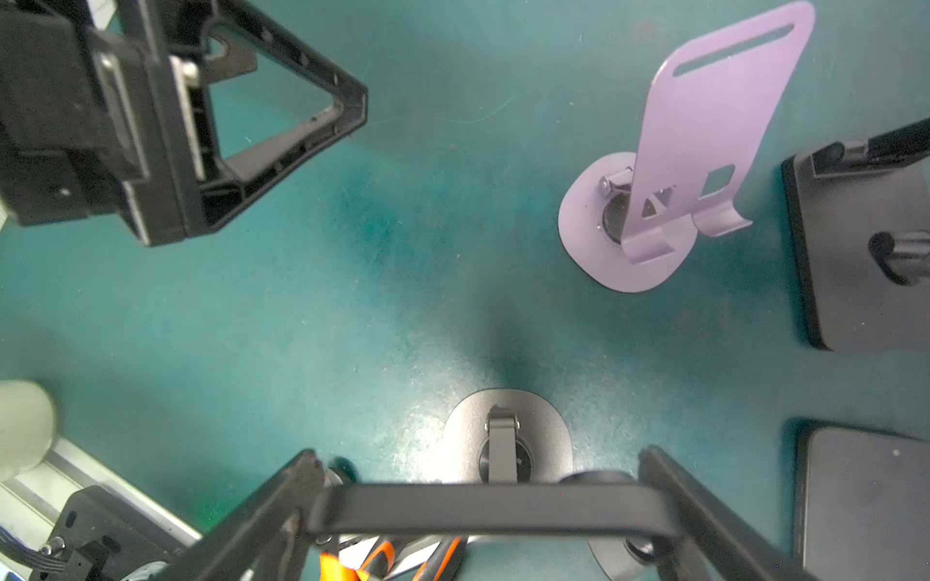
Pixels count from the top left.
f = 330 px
How much does the wrist need to advance for the fingertips to be even with the dark grey phone stand at <507, 432>? Around 71mm.
Relative to where the hand is now, is the dark grey phone stand at <507, 432> left or right? Right.
